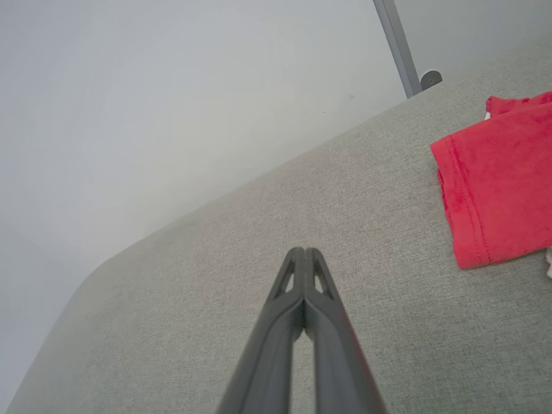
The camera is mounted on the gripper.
> Let me know the depth of the spot at pixel column 238, row 292. (in centimeters)
29.9 cm
> Compare the depth of the garment at column 544, row 172 and the spot at pixel column 194, row 96. Which is farther?
the spot at pixel column 194, row 96
> Find the distance between the spot at pixel column 538, row 119 and the camera. (in centimeters)
18.3 cm
> What depth does the camera see the spot at pixel column 52, row 375 at? (in centimeters)
45.1 cm
> How far back from the lens is the spot at pixel column 341, row 250? (in centimeters)
25.1 cm
> What margin of depth does the spot at pixel column 236, row 113 have over the spot at pixel column 76, row 356? (in centimeters)
17.0 cm
